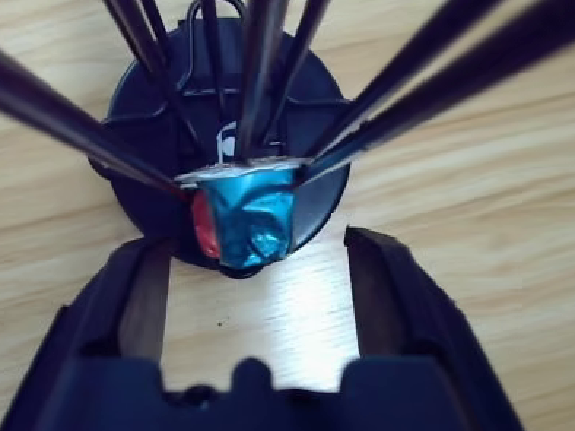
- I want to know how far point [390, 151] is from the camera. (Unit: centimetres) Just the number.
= 21.4
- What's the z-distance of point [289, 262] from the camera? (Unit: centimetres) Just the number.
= 20.7
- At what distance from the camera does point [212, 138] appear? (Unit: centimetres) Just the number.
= 19.6
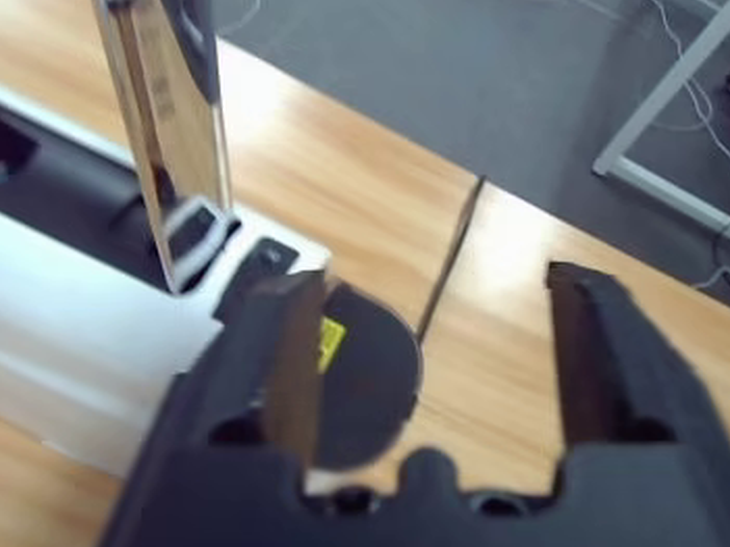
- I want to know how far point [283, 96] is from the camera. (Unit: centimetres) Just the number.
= 65.5
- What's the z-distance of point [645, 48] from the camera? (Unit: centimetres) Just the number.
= 237.7
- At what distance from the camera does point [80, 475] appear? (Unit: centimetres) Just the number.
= 42.1
